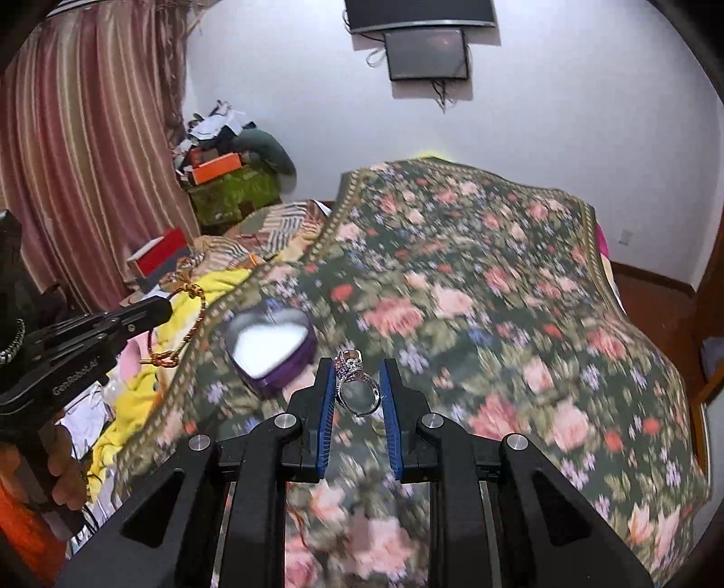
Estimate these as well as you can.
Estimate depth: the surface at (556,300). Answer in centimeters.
41.7 cm
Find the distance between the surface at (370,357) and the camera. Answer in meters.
0.275 m
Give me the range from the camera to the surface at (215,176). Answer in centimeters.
130.0 cm
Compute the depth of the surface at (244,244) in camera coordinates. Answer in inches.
39.2 in
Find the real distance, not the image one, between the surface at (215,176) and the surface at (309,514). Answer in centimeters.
158.6 cm
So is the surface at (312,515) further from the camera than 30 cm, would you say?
No
